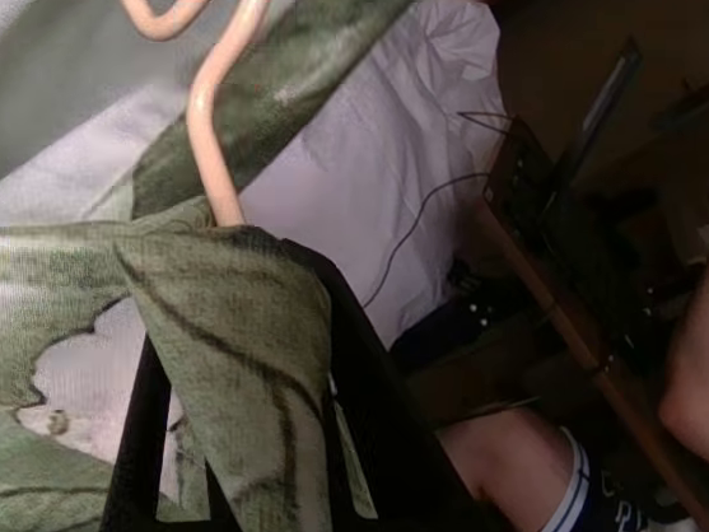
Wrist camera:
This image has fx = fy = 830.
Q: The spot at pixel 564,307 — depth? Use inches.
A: 37.6 inches
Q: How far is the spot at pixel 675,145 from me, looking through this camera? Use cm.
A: 300.5 centimetres
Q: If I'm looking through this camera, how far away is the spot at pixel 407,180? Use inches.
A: 44.9 inches
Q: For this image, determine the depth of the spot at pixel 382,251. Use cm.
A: 110.8 centimetres
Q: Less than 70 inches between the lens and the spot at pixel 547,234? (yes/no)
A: yes
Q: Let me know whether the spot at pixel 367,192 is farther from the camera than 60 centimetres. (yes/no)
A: yes
